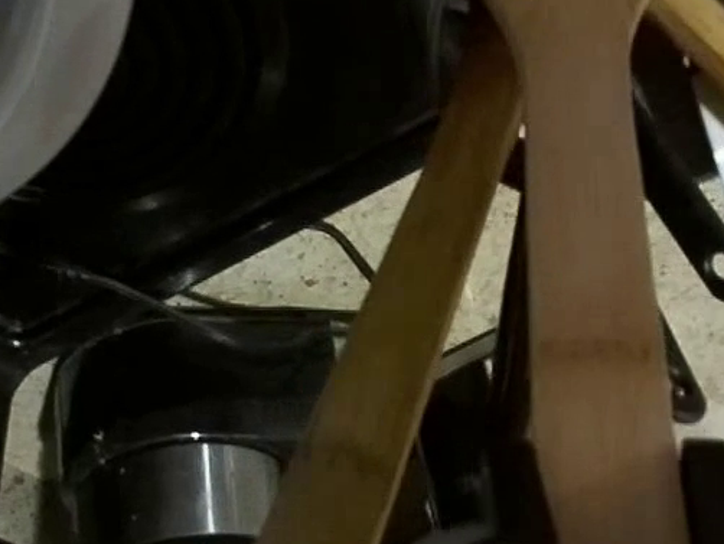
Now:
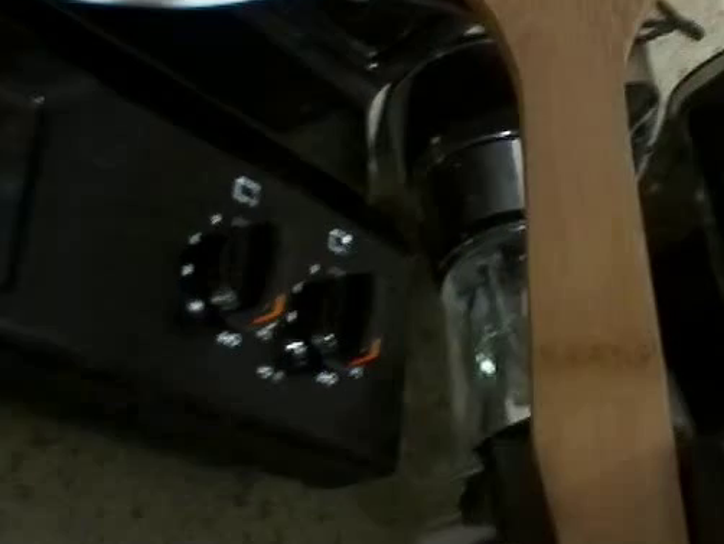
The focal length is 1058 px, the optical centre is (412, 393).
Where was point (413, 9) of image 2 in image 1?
[70, 283]
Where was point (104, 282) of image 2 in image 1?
out of view
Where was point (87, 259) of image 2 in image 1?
out of view
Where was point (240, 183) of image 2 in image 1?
out of view
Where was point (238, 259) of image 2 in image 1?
out of view
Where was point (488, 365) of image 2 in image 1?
out of view
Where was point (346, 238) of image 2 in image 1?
out of view
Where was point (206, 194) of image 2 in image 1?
out of view
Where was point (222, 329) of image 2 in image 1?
out of view
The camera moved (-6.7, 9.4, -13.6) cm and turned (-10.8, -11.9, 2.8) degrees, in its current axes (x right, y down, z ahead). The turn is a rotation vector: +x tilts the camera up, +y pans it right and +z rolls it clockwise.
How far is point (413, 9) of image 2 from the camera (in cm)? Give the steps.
Same point in image 1: (70, 283)
Lens distortion: small
With the camera's turn undone = (70, 283) rotated by (10.8, 11.9, -2.8) degrees = (283, 96)
Shift in x = 283 - 413 = -130 px
Pixels from centre = 283 - 412 = -129 px
Depth = (focal length * move right - pixels from centre * move ahead) / shift = (1058 * (-6.7) - (-129) * (-13.6)) / (-130) = (-7088.6 - 1754.4) / (-130) = -8843 / (-130) = 68.0 cm
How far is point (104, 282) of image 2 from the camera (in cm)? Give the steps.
Same point in image 1: out of view, so can't triangulate
Depth by eye ~ 48.7 cm
